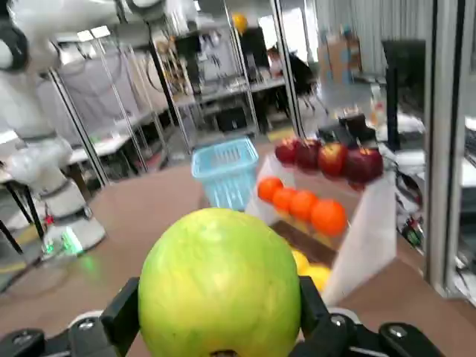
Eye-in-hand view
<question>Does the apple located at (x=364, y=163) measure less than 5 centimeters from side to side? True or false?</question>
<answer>false</answer>
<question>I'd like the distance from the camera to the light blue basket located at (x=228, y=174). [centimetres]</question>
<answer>93.6 centimeters</answer>
